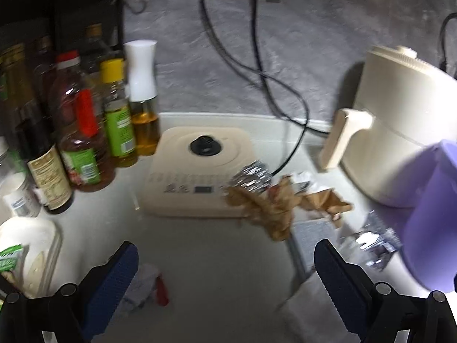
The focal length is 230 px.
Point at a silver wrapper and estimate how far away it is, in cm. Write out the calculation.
Position in the image: (254, 177)
Edges: (238, 171), (271, 180)
Apparent span = sqrt((271 - 238)^2 + (180 - 171)^2) = 34 px
Real span: about 4.2 cm
Depth = focal length * real span / apparent span = 230 * 4.2 / 34 = 28.4 cm
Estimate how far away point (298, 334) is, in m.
0.180
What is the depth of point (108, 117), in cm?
31.9
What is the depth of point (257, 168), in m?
0.280
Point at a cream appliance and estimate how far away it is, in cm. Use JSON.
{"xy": [408, 104], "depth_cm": 23.2}
